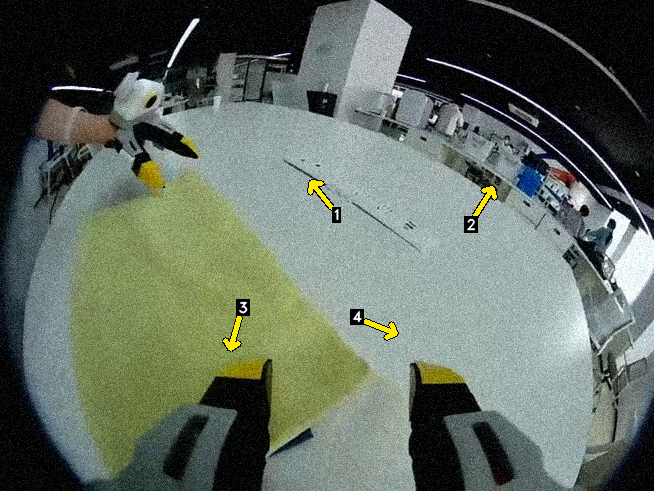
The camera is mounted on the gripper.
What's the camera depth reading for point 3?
~11.7 cm

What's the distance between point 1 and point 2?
~421.0 cm

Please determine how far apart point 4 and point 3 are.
~12.1 cm

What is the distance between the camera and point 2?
~311.0 cm

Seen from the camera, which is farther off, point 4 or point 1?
point 1

